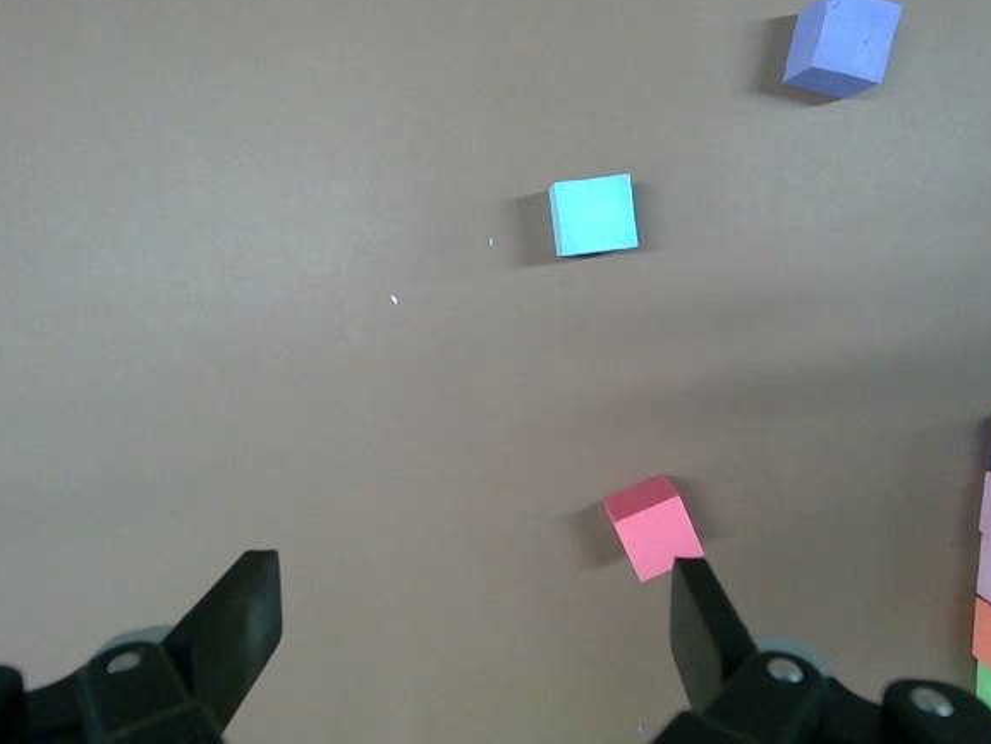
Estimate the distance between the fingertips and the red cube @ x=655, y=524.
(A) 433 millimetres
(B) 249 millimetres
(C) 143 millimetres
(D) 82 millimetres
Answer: (A) 433 millimetres
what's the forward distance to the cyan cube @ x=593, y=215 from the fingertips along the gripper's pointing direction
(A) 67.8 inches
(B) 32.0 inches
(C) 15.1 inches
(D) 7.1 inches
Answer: (C) 15.1 inches
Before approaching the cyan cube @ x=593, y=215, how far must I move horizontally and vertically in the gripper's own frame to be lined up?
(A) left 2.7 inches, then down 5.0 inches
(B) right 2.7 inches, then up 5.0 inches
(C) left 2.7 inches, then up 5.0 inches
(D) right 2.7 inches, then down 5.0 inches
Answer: (B) right 2.7 inches, then up 5.0 inches
